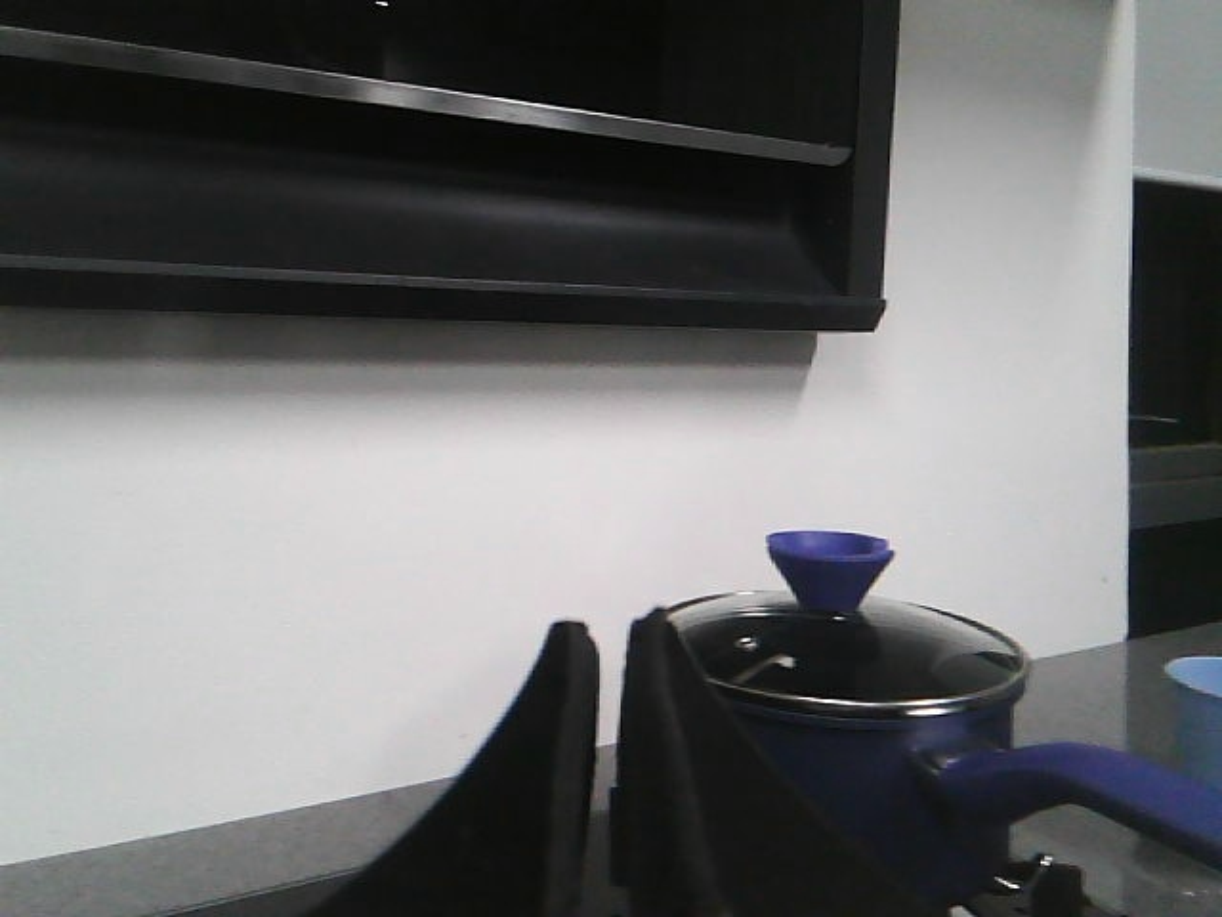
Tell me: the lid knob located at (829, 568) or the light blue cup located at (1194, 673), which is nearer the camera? the lid knob
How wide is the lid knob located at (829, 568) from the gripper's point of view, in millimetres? 44 mm
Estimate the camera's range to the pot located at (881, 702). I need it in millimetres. 371 mm
